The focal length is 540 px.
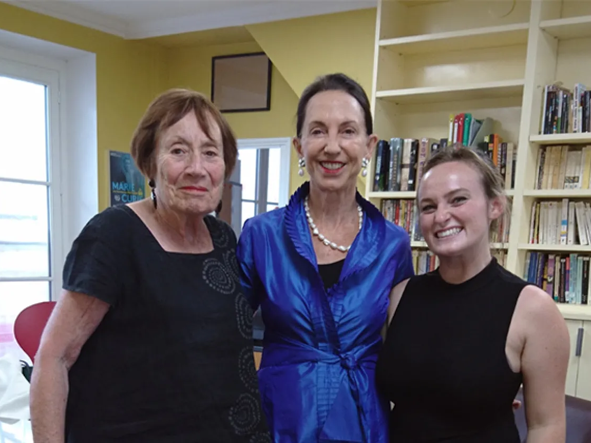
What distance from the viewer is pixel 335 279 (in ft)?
4.37

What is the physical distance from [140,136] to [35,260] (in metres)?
3.36

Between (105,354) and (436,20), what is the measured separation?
9.72ft

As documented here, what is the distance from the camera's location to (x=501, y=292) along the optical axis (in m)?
1.22

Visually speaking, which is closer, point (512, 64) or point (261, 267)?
point (261, 267)

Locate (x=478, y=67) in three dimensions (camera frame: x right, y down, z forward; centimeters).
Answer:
(108, -91, 319)

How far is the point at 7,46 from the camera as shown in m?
3.82

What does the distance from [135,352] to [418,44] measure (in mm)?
2683

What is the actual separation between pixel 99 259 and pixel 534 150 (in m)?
2.46

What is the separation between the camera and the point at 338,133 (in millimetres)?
1370

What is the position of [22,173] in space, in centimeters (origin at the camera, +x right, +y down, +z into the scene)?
(-205, -36, 402)

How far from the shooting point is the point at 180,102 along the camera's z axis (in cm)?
121

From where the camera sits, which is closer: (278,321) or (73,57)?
(278,321)

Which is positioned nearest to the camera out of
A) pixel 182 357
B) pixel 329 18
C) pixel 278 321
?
pixel 182 357

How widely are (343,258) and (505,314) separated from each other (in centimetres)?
40

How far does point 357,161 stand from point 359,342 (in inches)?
17.9

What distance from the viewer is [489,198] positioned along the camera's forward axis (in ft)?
4.20

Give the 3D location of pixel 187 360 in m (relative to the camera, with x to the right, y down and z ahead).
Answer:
(-0.22, 0.29, 1.10)

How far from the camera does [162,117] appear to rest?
1.20 metres

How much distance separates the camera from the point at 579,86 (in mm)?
2702

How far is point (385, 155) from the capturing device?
324cm

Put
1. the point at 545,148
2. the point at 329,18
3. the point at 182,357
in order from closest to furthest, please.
the point at 182,357
the point at 545,148
the point at 329,18

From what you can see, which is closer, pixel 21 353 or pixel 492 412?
pixel 492 412
